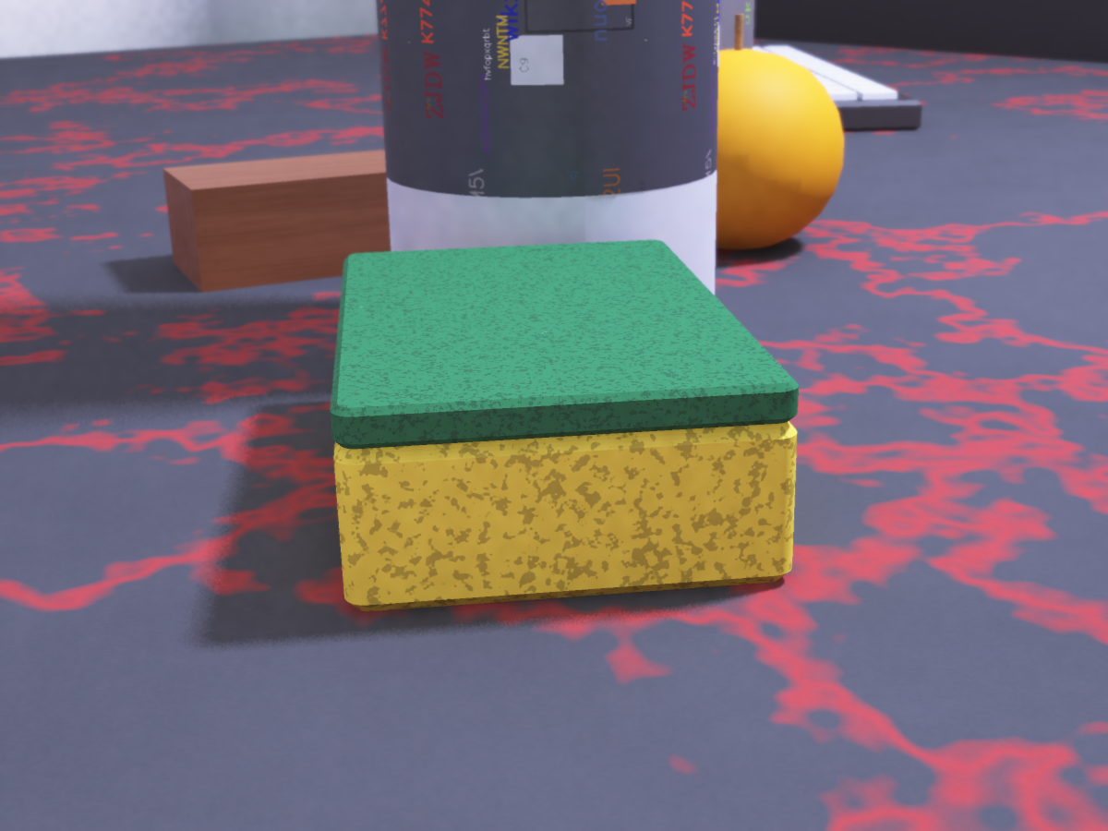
1. Estimate how far from the lens the sponge at pixel (x=552, y=428) is.
It's roughly 19.5 cm from the lens.
2. How far does the camera sit from the spot at (x=770, y=743)?
16.8 cm.
3. How far apart, point to point, are the spot at (x=663, y=344) and the sponge at pixel (x=552, y=428)?
I'd say 3.1 cm.
4. Depth to the spot at (x=3, y=563), please.
Depth: 22.1 cm.
5. What depth would a depth sensor at the camera report for the spot at (x=450, y=472)?
19.5 cm, roughly.
6. what depth is the spot at (x=913, y=150) at
60.4 cm or so.
